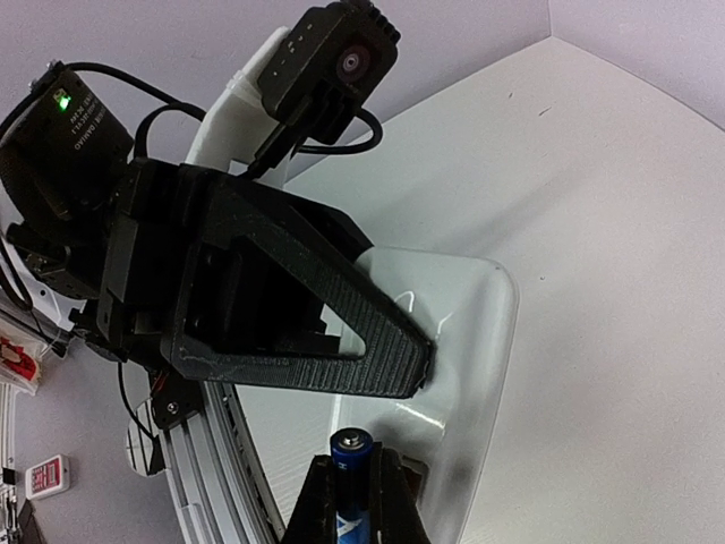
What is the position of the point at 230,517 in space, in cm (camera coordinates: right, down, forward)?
(-12.2, 24.1, 31.9)

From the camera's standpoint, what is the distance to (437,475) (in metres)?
0.10

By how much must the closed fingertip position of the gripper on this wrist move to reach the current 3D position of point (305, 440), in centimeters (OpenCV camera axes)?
(-4.7, 10.9, 25.7)

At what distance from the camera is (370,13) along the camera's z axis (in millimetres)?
116

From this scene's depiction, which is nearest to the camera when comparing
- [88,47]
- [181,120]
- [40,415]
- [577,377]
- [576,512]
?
[576,512]

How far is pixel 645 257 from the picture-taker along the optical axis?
31.3 cm

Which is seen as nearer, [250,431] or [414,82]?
[250,431]

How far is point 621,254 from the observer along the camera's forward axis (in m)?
0.33

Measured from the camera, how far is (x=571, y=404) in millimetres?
280

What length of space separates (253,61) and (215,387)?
1.239 feet

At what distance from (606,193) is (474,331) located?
15.02 inches

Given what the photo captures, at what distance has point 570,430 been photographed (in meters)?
0.27

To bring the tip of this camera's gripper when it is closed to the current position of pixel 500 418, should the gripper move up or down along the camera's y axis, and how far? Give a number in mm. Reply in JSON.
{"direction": "down", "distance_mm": 71}

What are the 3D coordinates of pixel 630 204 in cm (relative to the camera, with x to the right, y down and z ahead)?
(30.0, -7.4, 34.6)

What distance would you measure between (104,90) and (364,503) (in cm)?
51.7

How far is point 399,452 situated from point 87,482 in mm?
541

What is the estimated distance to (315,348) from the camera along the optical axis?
0.12m

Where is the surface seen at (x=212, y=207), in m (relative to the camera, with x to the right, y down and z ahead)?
(-0.042, -0.019, 0.110)

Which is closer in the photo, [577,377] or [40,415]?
[577,377]

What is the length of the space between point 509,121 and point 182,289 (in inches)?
19.11

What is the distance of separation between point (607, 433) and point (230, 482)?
0.35m

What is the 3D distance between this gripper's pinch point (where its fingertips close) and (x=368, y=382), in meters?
0.03

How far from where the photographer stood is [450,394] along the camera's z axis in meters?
0.09

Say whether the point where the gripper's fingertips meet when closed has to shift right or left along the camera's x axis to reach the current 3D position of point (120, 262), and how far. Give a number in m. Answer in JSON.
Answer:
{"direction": "left", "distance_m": 0.074}

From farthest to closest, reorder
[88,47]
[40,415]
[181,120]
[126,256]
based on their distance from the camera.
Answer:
[40,415] > [181,120] > [88,47] > [126,256]

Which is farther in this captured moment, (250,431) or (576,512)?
(250,431)

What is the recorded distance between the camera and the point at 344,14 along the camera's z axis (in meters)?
0.11
